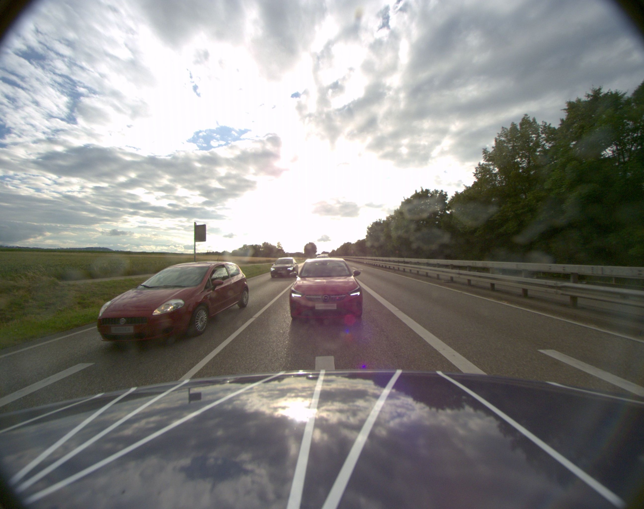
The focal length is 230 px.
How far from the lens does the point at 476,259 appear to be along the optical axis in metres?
27.4

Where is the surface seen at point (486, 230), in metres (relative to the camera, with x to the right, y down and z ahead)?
(16.02, -2.61, 22.27)

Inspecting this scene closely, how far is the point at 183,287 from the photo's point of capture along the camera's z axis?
590 cm

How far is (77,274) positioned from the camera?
43.3 feet

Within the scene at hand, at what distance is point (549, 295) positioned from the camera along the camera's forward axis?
223 inches

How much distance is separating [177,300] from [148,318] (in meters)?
0.56

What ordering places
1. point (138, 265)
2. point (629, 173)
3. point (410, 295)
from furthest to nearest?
point (138, 265)
point (629, 173)
point (410, 295)

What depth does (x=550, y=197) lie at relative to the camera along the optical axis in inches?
621

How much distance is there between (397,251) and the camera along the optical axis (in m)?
50.4

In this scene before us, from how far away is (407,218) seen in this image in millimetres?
40745

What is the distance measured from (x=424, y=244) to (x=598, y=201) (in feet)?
75.6

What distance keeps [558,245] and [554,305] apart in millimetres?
14032

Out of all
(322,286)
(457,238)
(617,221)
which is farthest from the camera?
(457,238)

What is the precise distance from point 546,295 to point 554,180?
13.4m

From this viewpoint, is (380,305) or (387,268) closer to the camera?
(380,305)

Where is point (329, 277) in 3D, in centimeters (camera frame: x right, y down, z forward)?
(18, 62, 672)

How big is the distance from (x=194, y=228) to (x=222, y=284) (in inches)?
330

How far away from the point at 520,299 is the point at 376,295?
15.1ft

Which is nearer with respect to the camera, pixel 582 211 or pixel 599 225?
pixel 582 211

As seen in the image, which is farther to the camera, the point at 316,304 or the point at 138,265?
the point at 138,265

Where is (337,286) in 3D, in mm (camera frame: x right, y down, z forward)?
(328, 696, 5291)

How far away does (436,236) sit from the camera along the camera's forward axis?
36.6 m

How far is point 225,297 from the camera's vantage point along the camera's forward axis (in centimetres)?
571
